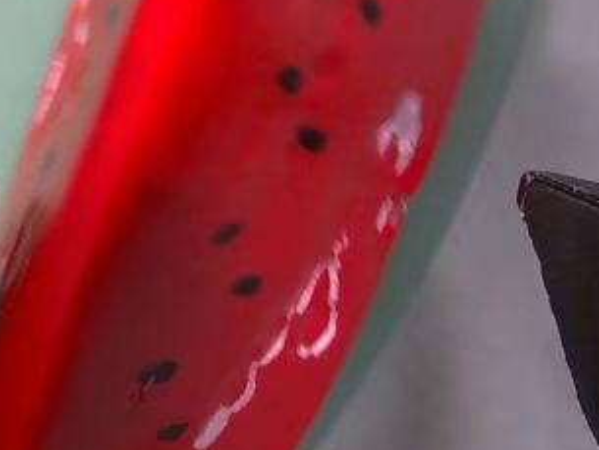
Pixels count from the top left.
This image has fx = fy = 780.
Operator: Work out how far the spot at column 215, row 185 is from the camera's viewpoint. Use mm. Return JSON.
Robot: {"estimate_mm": 63}
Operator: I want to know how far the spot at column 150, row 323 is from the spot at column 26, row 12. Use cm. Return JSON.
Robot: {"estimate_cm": 8.0}
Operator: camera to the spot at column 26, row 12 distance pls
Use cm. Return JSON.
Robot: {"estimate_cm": 12.4}
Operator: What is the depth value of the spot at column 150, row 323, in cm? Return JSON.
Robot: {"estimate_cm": 6.6}
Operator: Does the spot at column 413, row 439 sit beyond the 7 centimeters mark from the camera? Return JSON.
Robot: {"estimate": true}
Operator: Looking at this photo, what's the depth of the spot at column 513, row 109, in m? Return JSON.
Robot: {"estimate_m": 0.130}
